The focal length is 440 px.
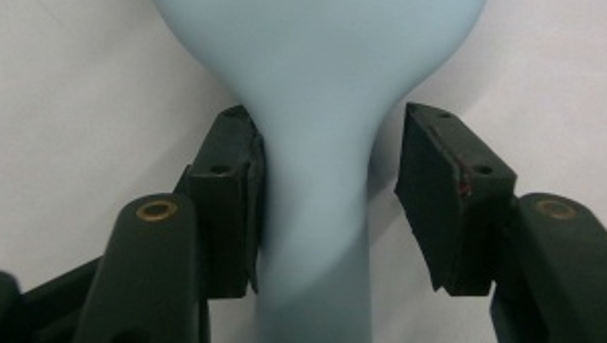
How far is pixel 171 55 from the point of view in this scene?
11.5cm

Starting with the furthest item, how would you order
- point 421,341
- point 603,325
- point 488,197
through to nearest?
point 421,341, point 488,197, point 603,325

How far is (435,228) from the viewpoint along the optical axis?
0.274 ft

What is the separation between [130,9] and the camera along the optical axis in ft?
0.382

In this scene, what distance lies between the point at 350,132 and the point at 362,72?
0.039ft

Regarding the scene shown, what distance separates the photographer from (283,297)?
0.089 m

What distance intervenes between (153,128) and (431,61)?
7.0 cm

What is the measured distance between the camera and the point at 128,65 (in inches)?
4.53

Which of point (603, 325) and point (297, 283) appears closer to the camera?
point (603, 325)

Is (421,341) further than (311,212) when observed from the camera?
Yes

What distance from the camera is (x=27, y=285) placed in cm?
11.0

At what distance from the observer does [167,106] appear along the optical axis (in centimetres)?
11.4

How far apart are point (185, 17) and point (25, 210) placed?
0.069 meters

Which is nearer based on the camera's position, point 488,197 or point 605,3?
point 488,197

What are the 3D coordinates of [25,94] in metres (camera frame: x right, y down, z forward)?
(-0.072, -0.020, 0.114)

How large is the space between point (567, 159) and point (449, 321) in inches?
2.06

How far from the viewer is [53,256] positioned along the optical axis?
0.111 meters

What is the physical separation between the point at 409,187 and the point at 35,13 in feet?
0.348

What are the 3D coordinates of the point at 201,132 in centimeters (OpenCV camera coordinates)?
(-2.6, -1.0, 11.4)

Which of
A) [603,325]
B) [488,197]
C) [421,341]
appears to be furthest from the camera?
[421,341]

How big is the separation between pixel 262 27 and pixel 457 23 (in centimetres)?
3.7

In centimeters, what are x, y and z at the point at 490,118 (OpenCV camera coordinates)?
(4.9, -1.4, 11.5)

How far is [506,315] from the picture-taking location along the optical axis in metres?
0.071
